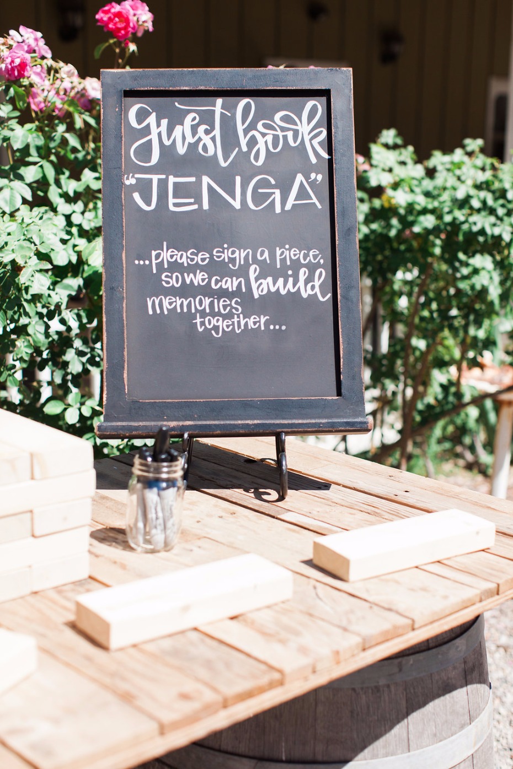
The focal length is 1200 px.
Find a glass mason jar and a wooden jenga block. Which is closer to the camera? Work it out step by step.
Glass mason jar: at (154, 504), depth ≈ 163.1 cm
Wooden jenga block: at (181, 600), depth ≈ 146.2 cm
Compare the depths: 146.2 < 163.1
Closer: wooden jenga block
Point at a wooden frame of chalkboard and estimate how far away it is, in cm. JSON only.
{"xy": [231, 253], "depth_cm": 198.7}
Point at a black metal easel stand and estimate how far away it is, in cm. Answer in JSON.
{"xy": [278, 460], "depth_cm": 192.5}
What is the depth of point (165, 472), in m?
1.621
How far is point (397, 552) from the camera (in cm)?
161.8
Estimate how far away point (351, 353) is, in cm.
196.5
